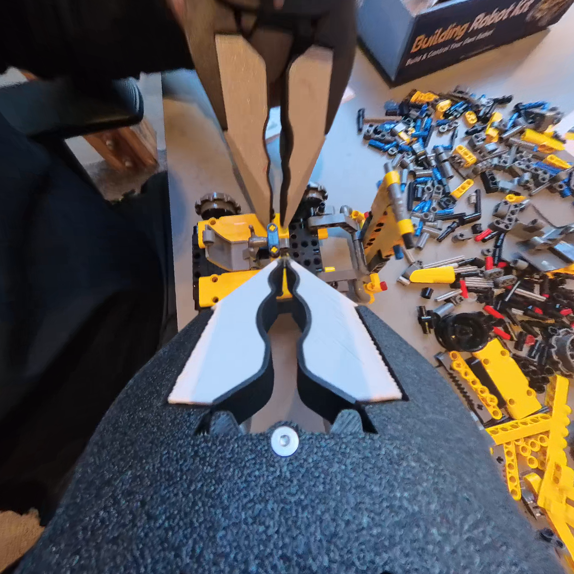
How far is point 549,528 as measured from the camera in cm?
16.8

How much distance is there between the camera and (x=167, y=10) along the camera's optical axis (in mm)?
198

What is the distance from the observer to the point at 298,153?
0.151 meters

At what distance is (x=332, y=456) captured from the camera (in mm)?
49

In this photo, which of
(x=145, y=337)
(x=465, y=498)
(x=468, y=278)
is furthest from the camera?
(x=145, y=337)

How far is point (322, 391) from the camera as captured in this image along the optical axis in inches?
2.68

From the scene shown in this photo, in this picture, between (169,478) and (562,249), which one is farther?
(562,249)

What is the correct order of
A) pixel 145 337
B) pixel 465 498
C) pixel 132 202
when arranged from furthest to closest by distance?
pixel 132 202
pixel 145 337
pixel 465 498

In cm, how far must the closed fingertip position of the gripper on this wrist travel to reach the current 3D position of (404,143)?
20.4

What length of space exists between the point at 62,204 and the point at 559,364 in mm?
442

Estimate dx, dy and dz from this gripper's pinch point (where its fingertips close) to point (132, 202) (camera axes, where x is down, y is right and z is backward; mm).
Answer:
(-114, -234, -213)

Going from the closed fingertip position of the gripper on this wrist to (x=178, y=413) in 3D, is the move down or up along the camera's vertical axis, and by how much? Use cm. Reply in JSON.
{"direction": "down", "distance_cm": 4.6}

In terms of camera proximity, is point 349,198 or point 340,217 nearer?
point 340,217

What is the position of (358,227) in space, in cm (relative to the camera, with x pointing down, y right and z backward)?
(-5.2, 6.2, -21.2)

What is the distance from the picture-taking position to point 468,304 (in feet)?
0.693

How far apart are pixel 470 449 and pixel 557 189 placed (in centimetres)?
30.6

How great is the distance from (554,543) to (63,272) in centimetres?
40.7

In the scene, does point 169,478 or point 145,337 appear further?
point 145,337

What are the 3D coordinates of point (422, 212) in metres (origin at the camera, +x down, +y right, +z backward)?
(-0.071, 0.130, -0.230)

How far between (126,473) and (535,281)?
0.973 feet

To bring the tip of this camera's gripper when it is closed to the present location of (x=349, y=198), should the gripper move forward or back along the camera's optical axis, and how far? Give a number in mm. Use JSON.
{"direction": "forward", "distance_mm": 89}

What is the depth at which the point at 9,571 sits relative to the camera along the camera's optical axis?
0.256 m

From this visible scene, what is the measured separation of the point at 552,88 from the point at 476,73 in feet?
0.268

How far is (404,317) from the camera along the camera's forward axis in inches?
8.27

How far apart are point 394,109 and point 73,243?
34.3 cm

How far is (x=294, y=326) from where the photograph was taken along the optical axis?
0.211 meters

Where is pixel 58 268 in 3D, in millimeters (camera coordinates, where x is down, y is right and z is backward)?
(-15, -188, -198)
